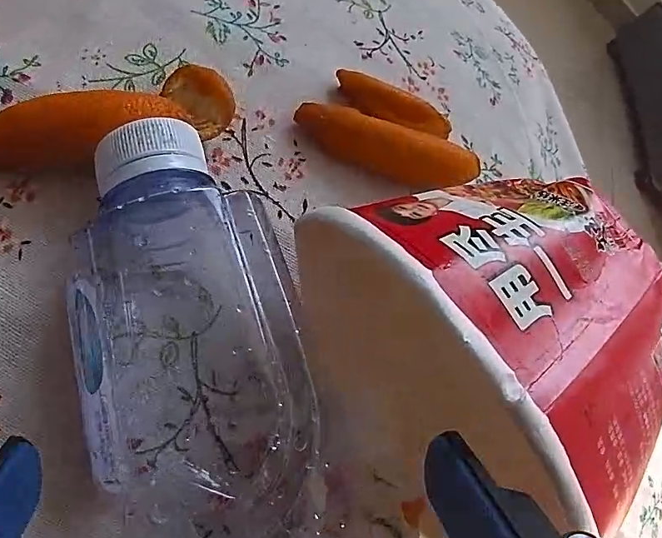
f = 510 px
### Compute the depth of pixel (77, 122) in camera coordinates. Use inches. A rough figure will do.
5in

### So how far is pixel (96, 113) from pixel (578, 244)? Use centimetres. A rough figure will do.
14cm

